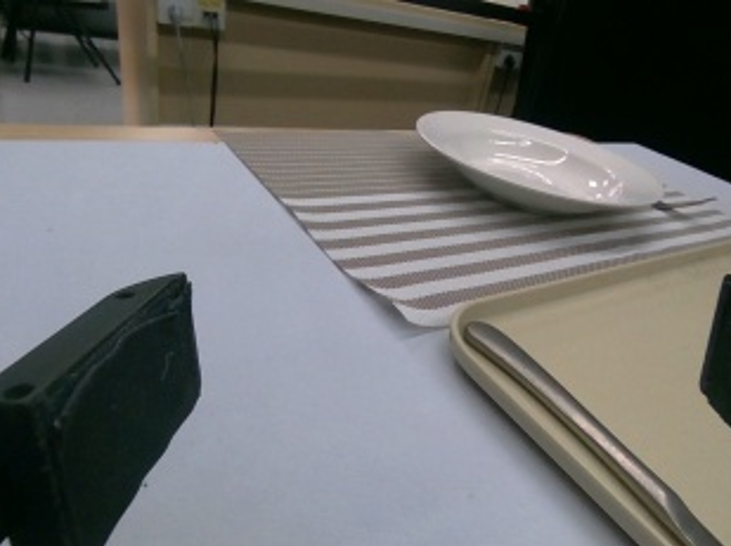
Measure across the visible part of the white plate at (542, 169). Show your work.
Actual size ≈ 18.8 cm
Opposite edges: (423, 136), (653, 200)
Size in the image = √((653 - 423)² + (200 - 136)²) = 239 px
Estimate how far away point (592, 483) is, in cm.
17.1
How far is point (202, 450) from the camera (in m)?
0.167
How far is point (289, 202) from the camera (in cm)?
33.9
